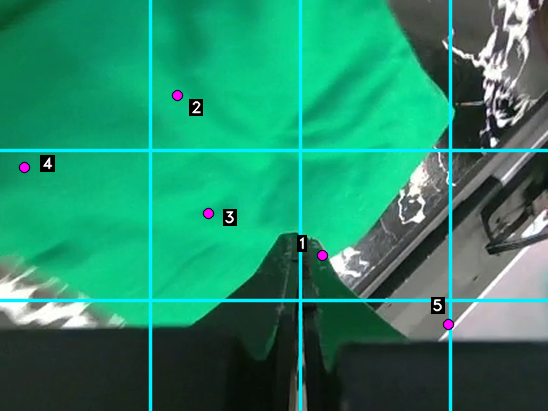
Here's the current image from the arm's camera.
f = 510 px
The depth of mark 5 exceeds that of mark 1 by 36.1 cm.
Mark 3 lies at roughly 22.0 cm from the camera.
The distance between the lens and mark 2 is 17.8 cm.
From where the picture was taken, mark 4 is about 16.7 cm away.
